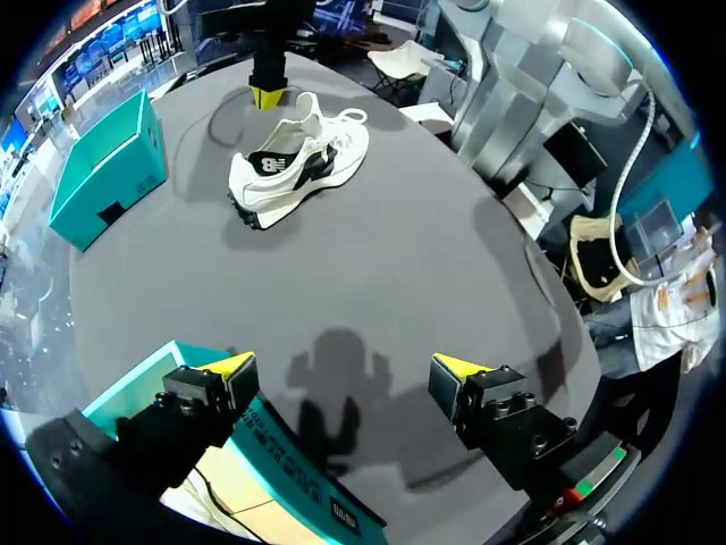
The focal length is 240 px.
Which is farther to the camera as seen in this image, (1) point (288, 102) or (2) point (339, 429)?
(1) point (288, 102)

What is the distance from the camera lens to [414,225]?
0.405 metres

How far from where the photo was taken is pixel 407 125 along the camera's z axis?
52.5cm

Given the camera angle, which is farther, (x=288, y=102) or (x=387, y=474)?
(x=288, y=102)

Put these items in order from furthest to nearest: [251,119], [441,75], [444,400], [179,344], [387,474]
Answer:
[441,75]
[251,119]
[387,474]
[179,344]
[444,400]

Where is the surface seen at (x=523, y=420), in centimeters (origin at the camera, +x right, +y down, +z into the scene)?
(5.2, 4.6, 4.9)

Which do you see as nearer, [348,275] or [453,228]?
[348,275]

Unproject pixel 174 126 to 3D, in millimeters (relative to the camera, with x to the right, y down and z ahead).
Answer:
(-521, -418, 443)

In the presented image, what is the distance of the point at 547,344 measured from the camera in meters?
0.355

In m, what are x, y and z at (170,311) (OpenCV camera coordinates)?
(-0.288, 0.062, 0.290)

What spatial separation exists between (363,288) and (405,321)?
0.257 ft

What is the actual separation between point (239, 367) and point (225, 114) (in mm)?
680

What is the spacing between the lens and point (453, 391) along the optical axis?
3.06 inches

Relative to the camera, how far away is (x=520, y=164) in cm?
67.3

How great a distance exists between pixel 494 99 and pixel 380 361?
31.21 inches

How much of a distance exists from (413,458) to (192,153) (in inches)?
28.54

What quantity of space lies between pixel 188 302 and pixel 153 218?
21.2cm

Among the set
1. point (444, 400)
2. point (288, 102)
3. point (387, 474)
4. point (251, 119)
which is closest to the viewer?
point (444, 400)

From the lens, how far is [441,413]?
11.56 inches

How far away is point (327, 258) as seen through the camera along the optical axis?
360mm

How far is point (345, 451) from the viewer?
260 mm

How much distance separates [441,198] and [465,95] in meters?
0.605

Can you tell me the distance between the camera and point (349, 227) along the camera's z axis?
1.262 feet
